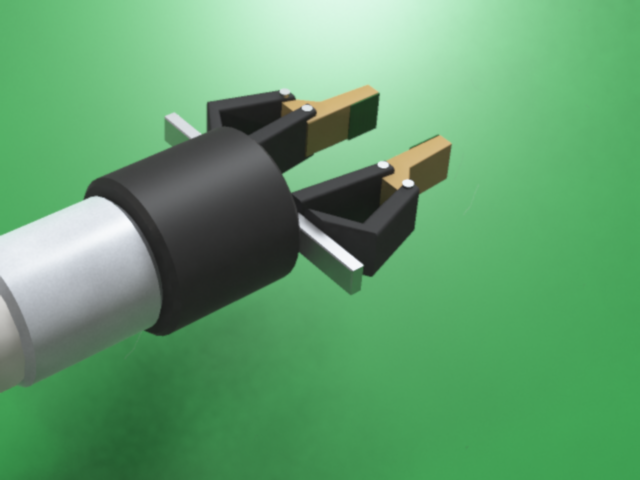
Between the point at x=54, y=221 and the point at x=358, y=28, what's closest to the camera?
Answer:
the point at x=54, y=221
what depth is the point at x=221, y=193 at
Roughly is fine.
Answer:
~22 inches
Tell me the distance from the viewpoint to the point at x=303, y=268. Roughly is fine.
Answer:
~28 inches
What's the z-distance of the point at x=198, y=194 from the camera? Roughly is fine.
Answer:
~22 inches
Find the depth of the point at x=342, y=183. Roughly is fine.
Answer:
~24 inches
